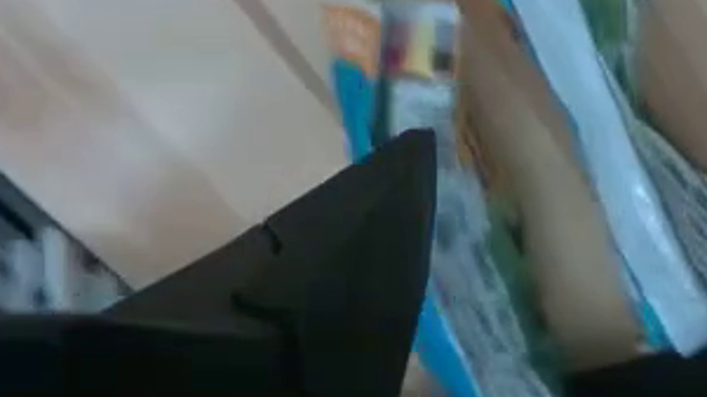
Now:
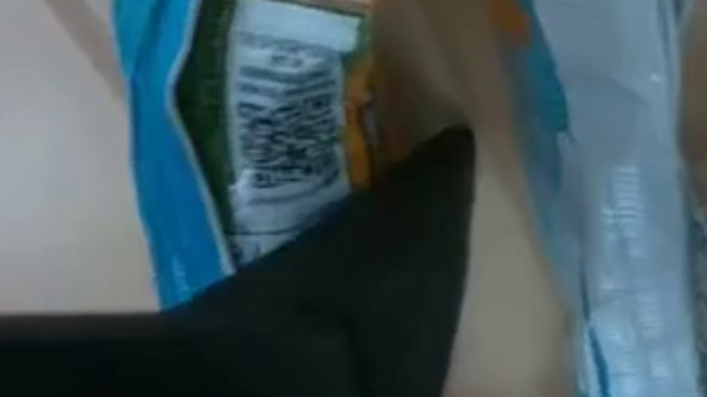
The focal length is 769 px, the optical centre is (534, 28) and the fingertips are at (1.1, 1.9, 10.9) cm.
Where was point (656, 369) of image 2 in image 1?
[670, 274]
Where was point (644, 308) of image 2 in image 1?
[652, 242]
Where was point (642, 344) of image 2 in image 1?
[660, 264]
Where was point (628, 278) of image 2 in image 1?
[637, 223]
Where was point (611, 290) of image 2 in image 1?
[628, 231]
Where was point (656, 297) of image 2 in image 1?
[658, 234]
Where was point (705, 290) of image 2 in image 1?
[704, 229]
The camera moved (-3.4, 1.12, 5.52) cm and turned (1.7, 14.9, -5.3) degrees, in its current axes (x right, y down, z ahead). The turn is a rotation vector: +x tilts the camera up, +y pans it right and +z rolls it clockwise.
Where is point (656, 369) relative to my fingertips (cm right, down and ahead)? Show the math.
Same point in image 1: (670, 274)
Lens distortion: small
Without the rotation = (670, 274) rotated by (-1.7, -14.9, 5.3) degrees = (445, 300)
Disparity in x = 445 − 656 = -211 px
Pixels from centre = 445 − 534 = -89 px
Depth = (focal length × move right − pixels from centre × move ahead) ÷ disparity = (769 × (-3.4) − (-89) × 5.52) ÷ (-211) = (-2614.6 − (-491.28)) ÷ (-211) = -2123.32 ÷ (-211) = 10.1 cm
Right of the camera = (x − centre x) × depth ÷ focal length = (656 − 534) × 10.1 ÷ 769 = 1.6 cm
Down from the camera = (y − centre y) × depth ÷ focal length = (369 − 28) × 10.1 ÷ 769 = 4.5 cm
From the fingertips = (right, down, depth) − fingertips = (1.6, 4.5, 10.1) − (1.1, 1.9, 10.9) = (0.5, 2.6, -0.8) cm
Would closing now pinch that exact spot? no
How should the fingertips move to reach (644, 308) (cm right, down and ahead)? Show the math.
Same point in image 1: (652, 242)
Lens distortion: small
Without the rotation = (652, 242) rotated by (-1.7, -14.9, 5.3) degrees = (430, 267)
Disparity in x = 430 − 644 = -214 px
Pixels from centre = 430 − 534 = -104 px
Depth = (focal length × move right − pixels from centre × move ahead) ÷ disparity = (769 × (-3.4) − (-104) × 5.52) ÷ (-214) = (-2614.6 − (-574.08)) ÷ (-214) = -2040.52 ÷ (-214) = 9.5 cm
Right of the camera = (x − centre x) × depth ÷ focal length = (644 − 534) × 9.5 ÷ 769 = 1.4 cm
Down from the camera = (y − centre y) × depth ÷ focal length = (308 − 28) × 9.5 ÷ 769 = 3.5 cm
From the fingertips = (right, down, depth) − fingertips = (1.4, 3.5, 9.5) − (1.1, 1.9, 10.9) = (0.3, 1.6, -1.4) cm
Would closing now pinch that exact spot? maybe
